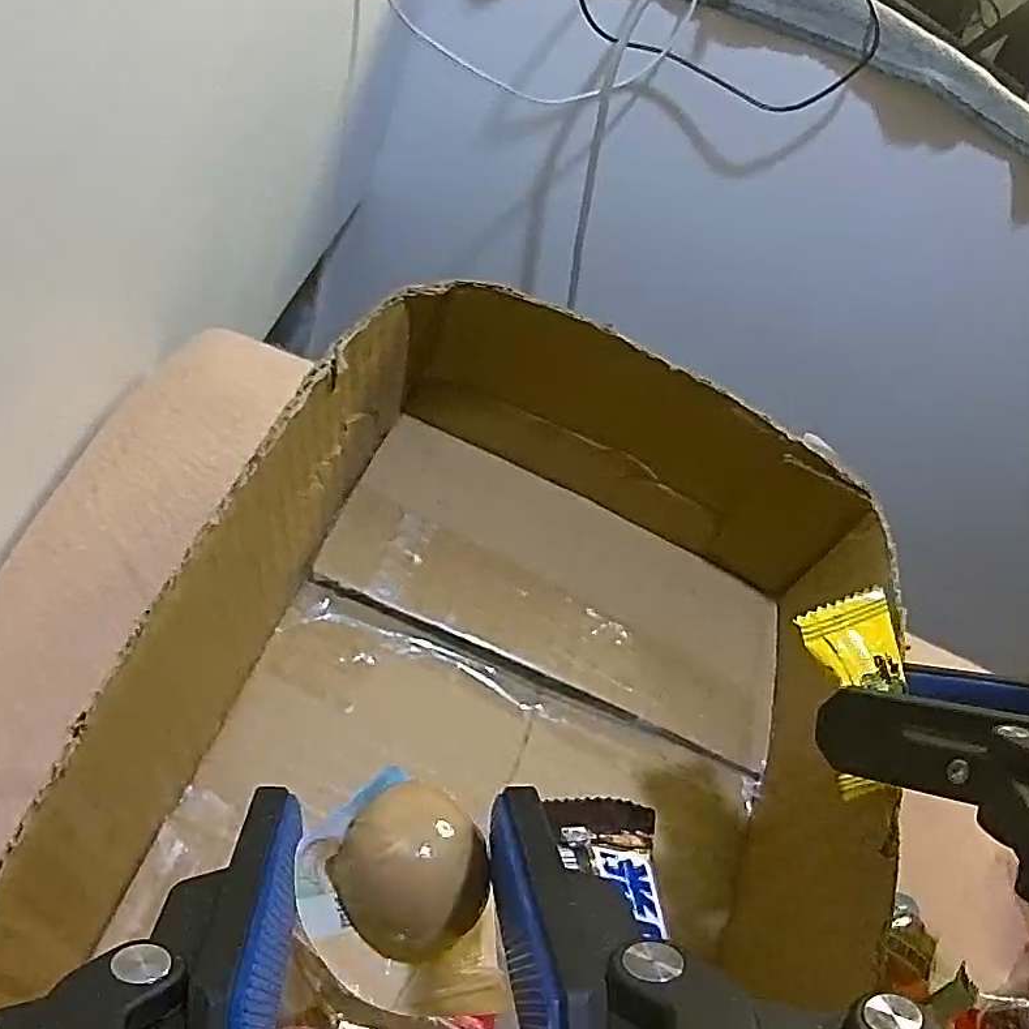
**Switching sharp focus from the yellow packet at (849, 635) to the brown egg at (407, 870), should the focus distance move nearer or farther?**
Nearer.

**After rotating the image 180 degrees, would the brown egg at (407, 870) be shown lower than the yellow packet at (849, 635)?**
No.

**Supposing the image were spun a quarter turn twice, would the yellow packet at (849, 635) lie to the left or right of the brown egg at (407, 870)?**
Left.

